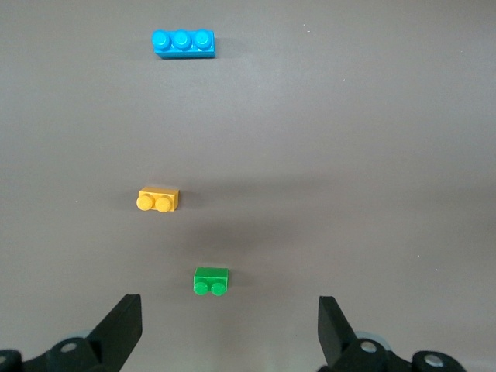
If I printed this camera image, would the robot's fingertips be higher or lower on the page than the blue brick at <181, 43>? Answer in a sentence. The robot's fingertips are lower in the camera image.
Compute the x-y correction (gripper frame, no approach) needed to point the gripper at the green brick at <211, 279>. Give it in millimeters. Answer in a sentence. Go 64 millimetres left and 140 millimetres down.
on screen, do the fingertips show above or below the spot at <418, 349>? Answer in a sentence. The fingertips appear above the spot at <418, 349> in the frame.
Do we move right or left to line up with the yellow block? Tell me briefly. Left.
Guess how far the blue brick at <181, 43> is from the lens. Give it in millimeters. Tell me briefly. 459 millimetres, roughly.
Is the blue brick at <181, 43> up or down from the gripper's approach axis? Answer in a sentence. Shift up.
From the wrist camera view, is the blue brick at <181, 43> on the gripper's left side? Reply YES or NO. YES
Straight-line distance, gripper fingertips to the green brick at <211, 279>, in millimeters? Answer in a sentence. It's 415 millimetres.
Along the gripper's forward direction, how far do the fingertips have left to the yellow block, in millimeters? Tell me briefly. 357 millimetres along the approach axis.
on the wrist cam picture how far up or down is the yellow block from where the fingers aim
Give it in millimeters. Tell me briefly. A correction of 16 millimetres up.
